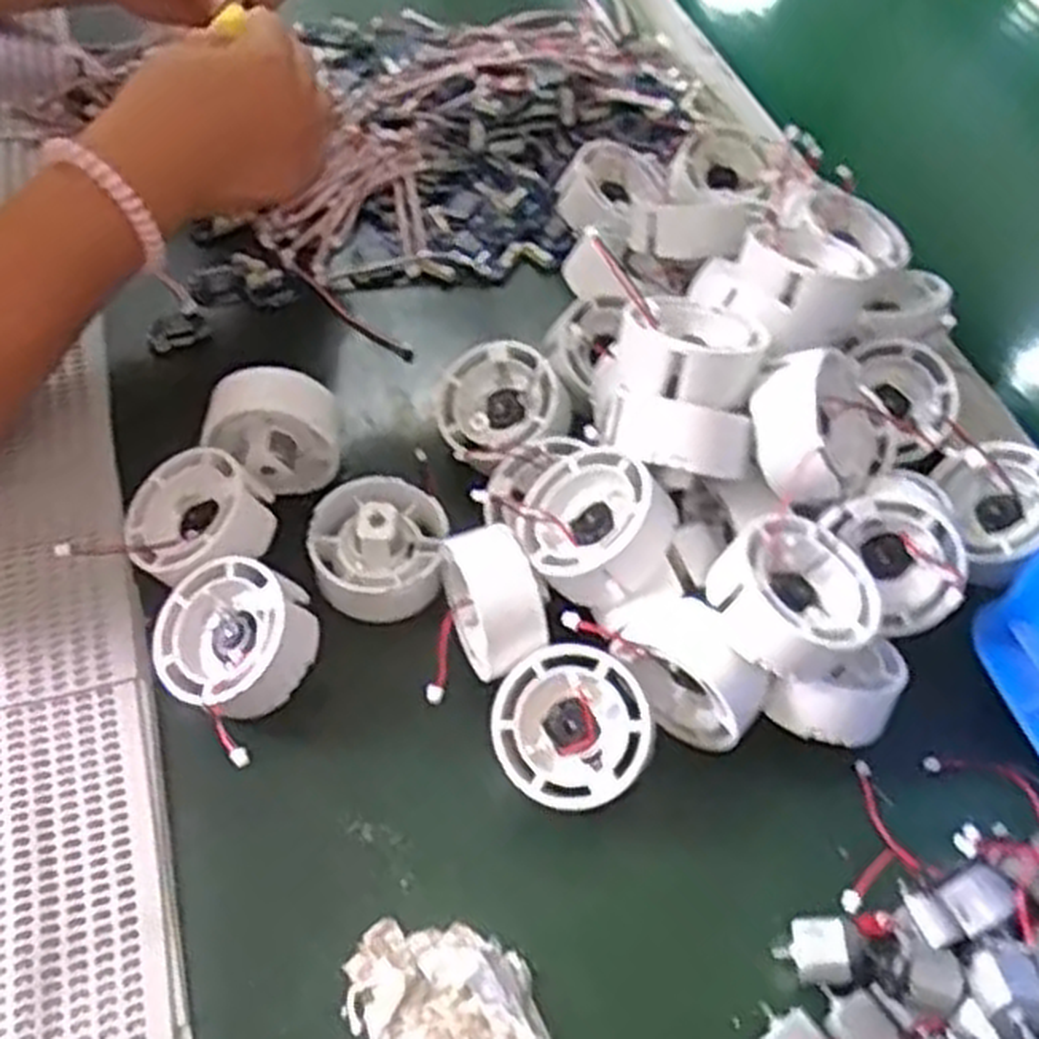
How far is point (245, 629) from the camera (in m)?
0.370
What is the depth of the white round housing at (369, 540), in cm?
41.8
